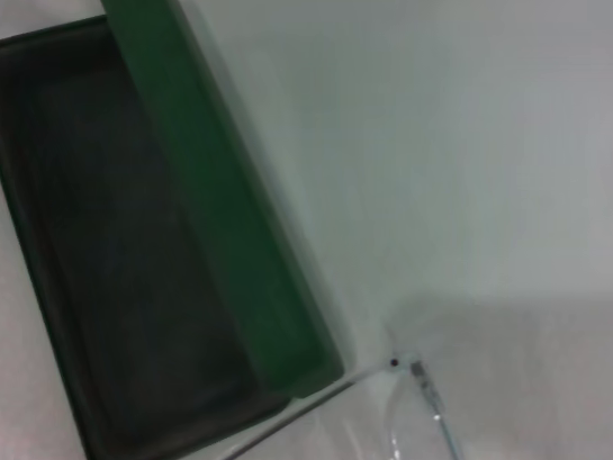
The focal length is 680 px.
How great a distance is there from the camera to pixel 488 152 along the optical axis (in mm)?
296

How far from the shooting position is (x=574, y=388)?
0.263 meters

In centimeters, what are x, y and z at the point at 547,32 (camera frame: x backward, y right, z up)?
(-32.5, 11.4, 9.4)

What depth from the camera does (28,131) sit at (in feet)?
0.875

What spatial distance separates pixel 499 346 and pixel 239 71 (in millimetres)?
156

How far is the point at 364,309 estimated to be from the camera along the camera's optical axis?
0.262 meters

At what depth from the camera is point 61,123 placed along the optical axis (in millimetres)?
271

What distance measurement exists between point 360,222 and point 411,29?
0.100 m

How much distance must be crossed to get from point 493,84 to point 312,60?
83mm

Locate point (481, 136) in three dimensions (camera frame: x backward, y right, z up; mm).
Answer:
(-299, 77, 41)

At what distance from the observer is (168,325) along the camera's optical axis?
0.820ft

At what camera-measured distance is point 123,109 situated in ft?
0.910

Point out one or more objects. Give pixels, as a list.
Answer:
- raised green lid (210, 187)

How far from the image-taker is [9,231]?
0.253 m

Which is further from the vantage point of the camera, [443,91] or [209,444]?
[443,91]

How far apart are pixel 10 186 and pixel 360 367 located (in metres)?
0.147
